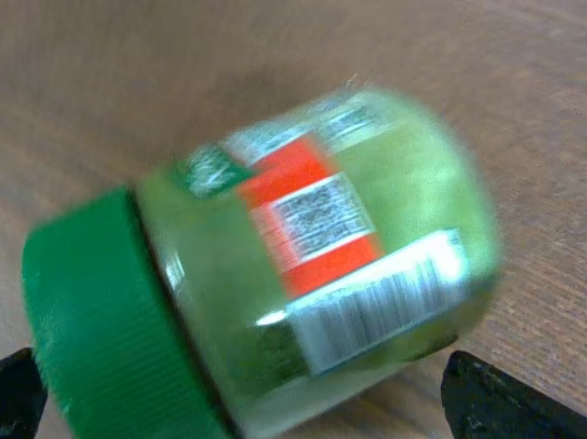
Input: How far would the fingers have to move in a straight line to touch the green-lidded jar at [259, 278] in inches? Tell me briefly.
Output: The green-lidded jar at [259, 278] lies roughly 1.3 inches from the fingertips.
